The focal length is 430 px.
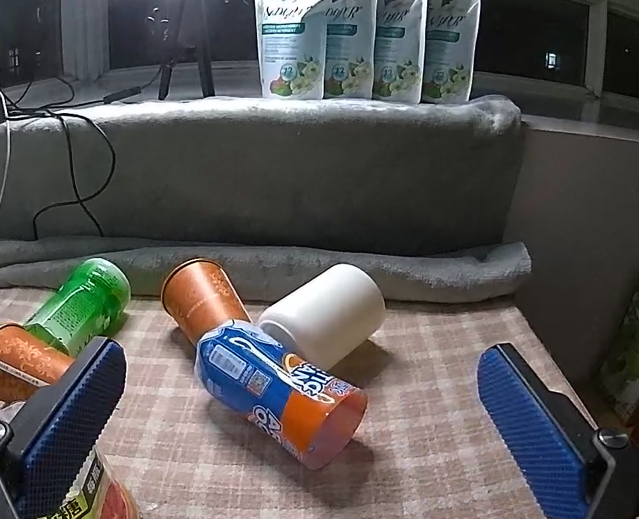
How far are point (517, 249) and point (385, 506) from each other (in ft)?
1.040

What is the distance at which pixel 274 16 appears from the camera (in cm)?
47.4

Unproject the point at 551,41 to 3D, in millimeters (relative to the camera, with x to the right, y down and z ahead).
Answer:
(739, -660, 1072)

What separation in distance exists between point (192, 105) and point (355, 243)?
0.234 metres

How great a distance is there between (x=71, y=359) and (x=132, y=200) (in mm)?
214

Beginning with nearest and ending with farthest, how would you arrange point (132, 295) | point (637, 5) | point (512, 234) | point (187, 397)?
point (187, 397) → point (132, 295) → point (512, 234) → point (637, 5)

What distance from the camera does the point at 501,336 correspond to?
39.7 cm

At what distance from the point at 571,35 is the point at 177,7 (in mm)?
1241

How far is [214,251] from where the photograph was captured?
1.450 feet

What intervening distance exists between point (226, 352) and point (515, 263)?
12.30 inches

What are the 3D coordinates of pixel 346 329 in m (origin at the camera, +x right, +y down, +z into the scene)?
(0.022, 0.056, 0.339)

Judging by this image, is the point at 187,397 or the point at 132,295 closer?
the point at 187,397

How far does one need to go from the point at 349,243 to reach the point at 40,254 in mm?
372

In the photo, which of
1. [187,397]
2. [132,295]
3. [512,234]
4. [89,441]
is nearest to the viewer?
[89,441]

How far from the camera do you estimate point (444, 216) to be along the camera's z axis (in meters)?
0.469

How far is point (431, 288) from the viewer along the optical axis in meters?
0.431

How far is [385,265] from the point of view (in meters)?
0.431

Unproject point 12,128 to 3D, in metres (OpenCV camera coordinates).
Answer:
(-0.367, -0.149, 0.398)

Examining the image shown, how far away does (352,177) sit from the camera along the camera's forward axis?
17.48 inches

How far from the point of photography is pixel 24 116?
0.412 m

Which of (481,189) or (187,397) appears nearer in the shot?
(187,397)

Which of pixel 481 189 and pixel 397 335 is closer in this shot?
pixel 397 335

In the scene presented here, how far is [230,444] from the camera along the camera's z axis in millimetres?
288
